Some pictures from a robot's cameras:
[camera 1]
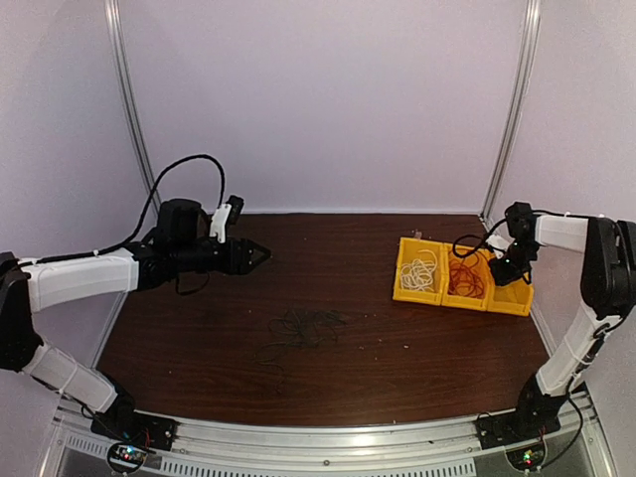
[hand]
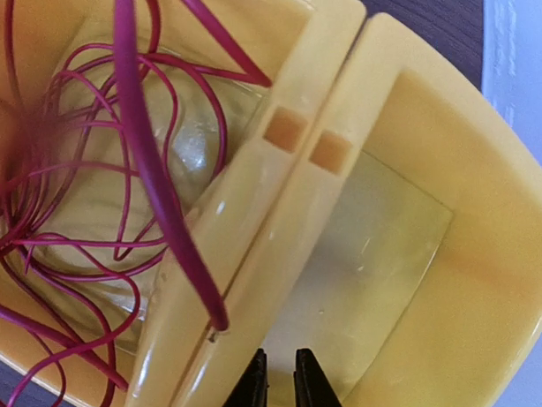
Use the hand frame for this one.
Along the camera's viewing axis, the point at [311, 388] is 6.7 cm out.
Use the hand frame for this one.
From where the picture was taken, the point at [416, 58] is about 6.5 cm away.
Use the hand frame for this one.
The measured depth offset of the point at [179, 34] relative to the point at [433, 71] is 3.8 cm.
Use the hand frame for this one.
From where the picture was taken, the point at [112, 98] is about 11.6 cm away.
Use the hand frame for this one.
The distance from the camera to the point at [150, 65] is 11.3 cm.
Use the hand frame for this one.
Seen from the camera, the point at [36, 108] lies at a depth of 11.1 cm.
